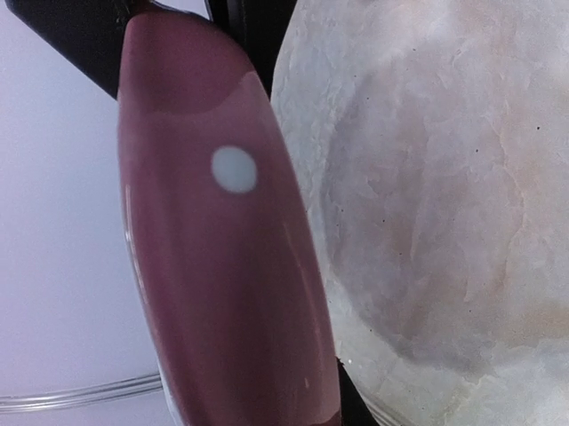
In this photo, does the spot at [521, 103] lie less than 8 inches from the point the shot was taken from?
Yes
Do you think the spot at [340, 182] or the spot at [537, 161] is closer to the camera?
spot at [537, 161]
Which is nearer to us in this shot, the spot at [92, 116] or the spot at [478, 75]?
spot at [478, 75]
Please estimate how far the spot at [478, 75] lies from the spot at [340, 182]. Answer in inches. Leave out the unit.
5.1
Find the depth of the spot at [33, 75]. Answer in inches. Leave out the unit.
12.8
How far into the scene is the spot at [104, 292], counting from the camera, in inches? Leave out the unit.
20.1
